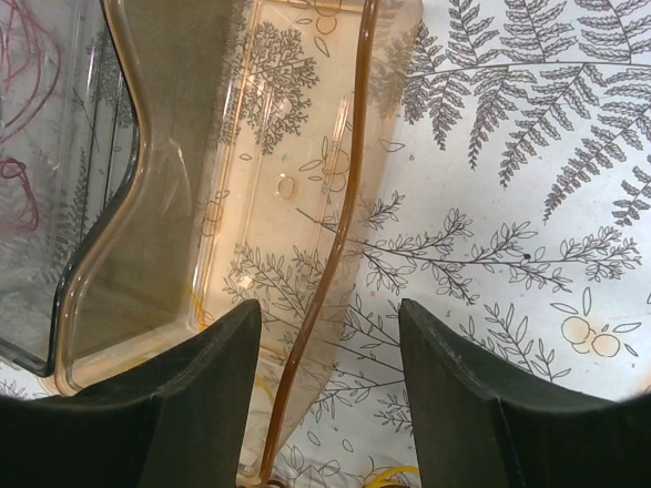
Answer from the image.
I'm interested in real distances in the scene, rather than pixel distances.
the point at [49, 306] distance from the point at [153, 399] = 0.214 meters.
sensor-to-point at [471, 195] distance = 0.155 meters.
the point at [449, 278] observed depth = 0.161 meters.
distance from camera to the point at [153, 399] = 0.066 meters.
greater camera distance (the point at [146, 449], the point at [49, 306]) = The point at [49, 306].
